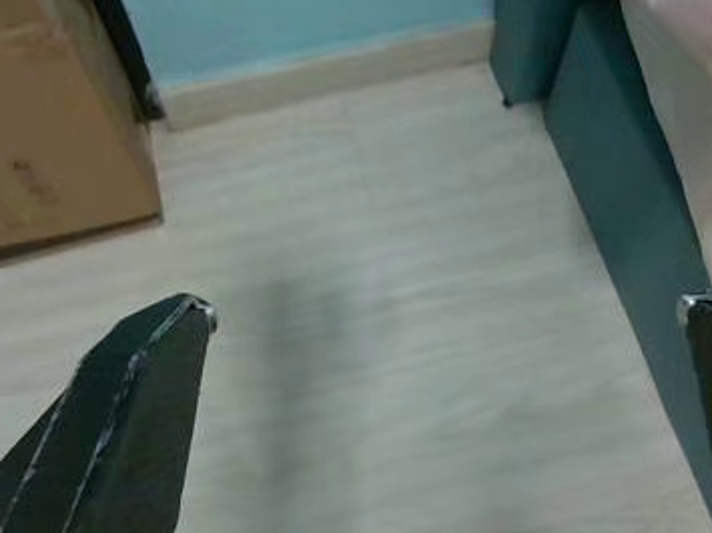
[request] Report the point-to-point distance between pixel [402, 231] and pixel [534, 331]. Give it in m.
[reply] Straight line: 0.183 m.
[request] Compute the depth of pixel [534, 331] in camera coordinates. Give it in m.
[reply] Pixel [534, 331] sits about 0.864 m away.
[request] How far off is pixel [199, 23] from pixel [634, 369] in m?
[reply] approx 0.585 m
